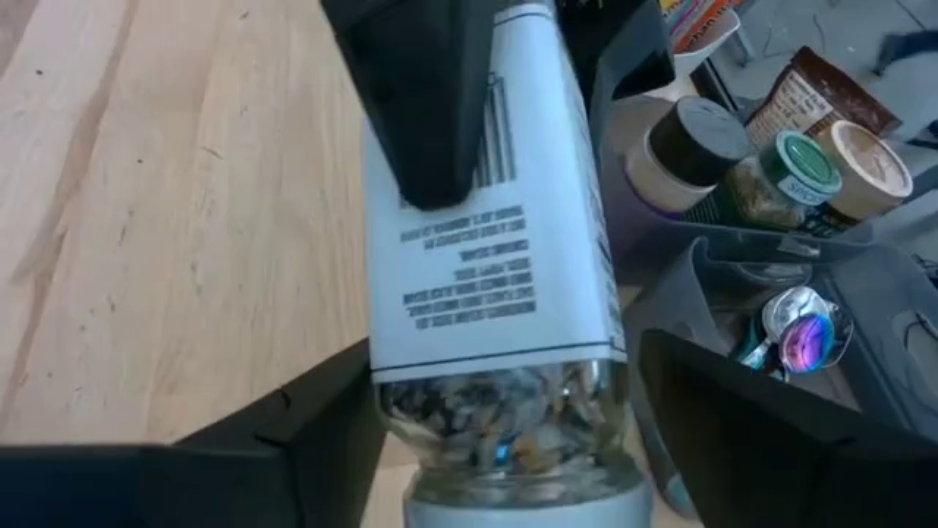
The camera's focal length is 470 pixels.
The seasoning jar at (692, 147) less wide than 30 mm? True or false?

false

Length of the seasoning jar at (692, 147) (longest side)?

approximately 63 mm

